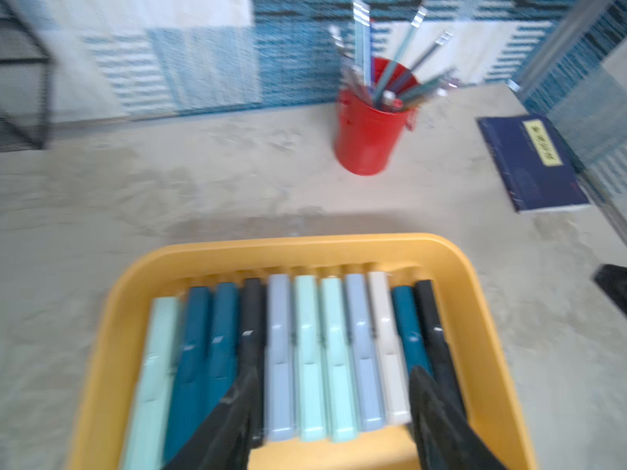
Determine if the end effector, advanced 8.5 cm along its pointing direction, would still be short of the mint green end bar at pixel (x=309, y=351).

Yes.

lateral offset of the mint green end bar at pixel (x=309, y=351) from the gripper fingers?

3 cm to the left.

